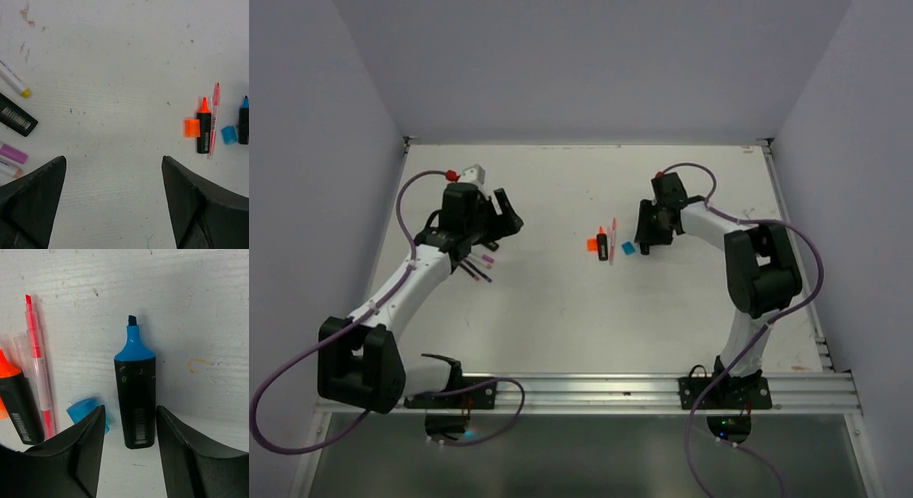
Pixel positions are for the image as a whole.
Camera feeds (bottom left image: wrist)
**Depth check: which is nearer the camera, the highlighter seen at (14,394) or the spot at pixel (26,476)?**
It's the spot at pixel (26,476).

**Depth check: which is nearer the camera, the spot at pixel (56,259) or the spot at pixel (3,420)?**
It's the spot at pixel (56,259).

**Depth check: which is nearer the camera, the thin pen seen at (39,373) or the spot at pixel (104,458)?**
It's the thin pen seen at (39,373).

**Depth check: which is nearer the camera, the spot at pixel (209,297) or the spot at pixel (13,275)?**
It's the spot at pixel (209,297).

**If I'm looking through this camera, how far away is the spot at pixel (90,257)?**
I'd estimate 5.1 inches.

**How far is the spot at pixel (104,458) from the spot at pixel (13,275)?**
Looks like 6.6 inches.

